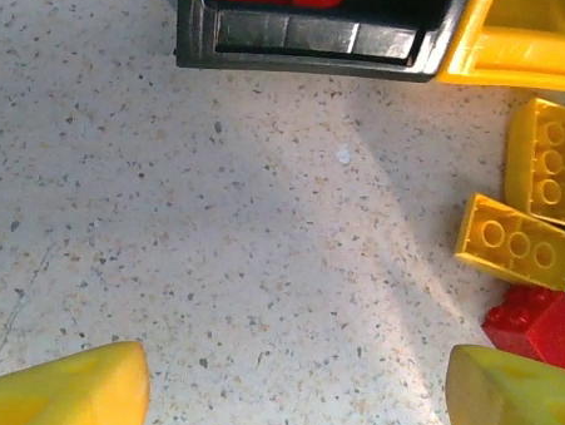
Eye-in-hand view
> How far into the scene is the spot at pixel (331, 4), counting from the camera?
20.8 centimetres.
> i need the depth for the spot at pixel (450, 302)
25.0 centimetres.
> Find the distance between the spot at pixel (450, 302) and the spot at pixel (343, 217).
7.2 centimetres.
